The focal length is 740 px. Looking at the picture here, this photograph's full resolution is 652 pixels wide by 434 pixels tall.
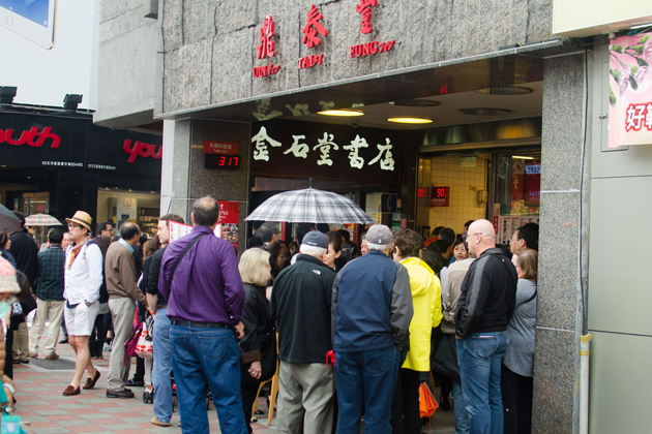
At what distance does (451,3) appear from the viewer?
6.99m

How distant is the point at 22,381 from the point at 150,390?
2.03 m

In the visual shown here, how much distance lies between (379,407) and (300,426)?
0.84 m

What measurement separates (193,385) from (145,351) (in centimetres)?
233

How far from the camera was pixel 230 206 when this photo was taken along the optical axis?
11.6m

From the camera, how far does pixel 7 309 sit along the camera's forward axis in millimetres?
4527

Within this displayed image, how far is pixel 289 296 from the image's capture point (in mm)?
6125

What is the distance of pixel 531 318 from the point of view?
21.2ft

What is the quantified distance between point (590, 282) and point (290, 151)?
708 centimetres

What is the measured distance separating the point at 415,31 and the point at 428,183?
6.26 metres

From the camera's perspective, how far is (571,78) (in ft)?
20.5

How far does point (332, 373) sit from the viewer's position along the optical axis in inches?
247

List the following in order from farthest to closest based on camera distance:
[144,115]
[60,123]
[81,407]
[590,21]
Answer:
[60,123]
[144,115]
[81,407]
[590,21]

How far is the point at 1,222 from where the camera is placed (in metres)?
7.61

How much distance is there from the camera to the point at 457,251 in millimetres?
8430

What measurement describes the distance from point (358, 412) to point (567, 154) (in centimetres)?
276

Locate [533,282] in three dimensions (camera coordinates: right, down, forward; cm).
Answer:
(184, 58, 659)

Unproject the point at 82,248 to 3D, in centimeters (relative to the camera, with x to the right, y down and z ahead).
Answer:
(-287, 37, 875)

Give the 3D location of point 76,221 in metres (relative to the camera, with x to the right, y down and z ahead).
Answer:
(-3.04, 0.06, 9.05)

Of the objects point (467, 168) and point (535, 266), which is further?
point (467, 168)

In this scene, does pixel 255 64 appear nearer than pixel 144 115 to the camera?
Yes

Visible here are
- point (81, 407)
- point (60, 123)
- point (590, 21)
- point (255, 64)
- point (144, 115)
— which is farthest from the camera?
point (60, 123)

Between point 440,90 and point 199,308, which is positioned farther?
point 440,90
